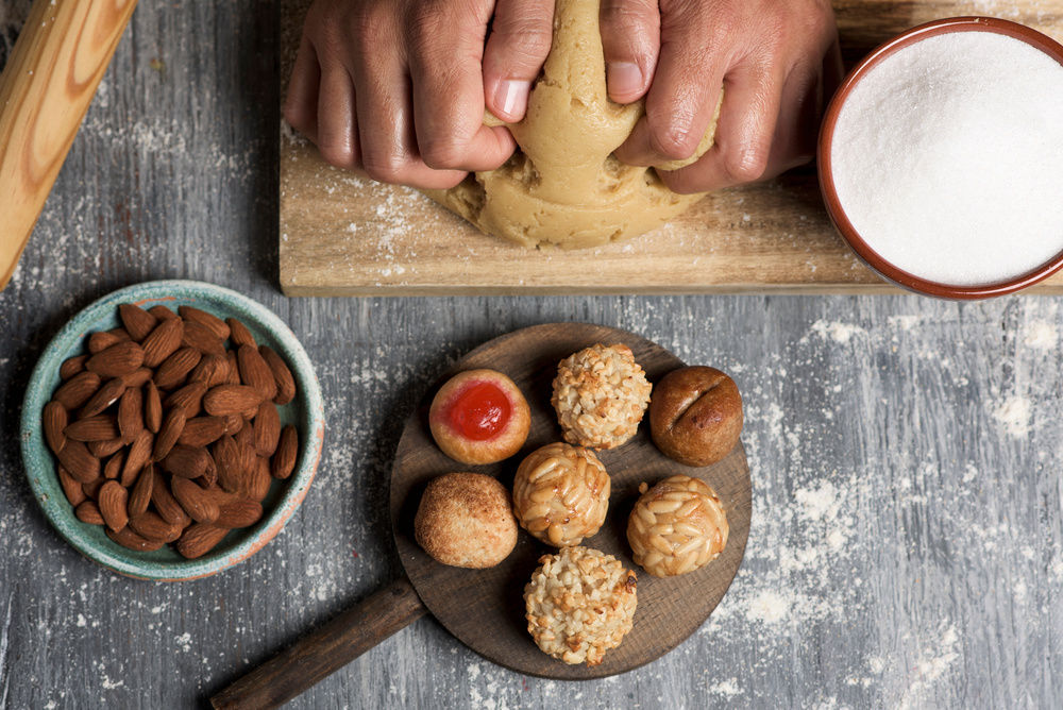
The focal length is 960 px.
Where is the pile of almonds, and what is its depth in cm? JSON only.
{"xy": [170, 429], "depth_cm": 36.7}
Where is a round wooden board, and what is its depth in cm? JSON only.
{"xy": [627, 467], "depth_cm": 38.2}
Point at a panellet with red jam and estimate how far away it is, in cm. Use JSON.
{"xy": [479, 417], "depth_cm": 36.3}
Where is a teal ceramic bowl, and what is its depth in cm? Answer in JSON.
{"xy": [289, 415], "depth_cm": 38.8}
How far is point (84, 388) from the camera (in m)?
0.37
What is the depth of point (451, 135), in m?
0.32
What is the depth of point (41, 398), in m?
0.37
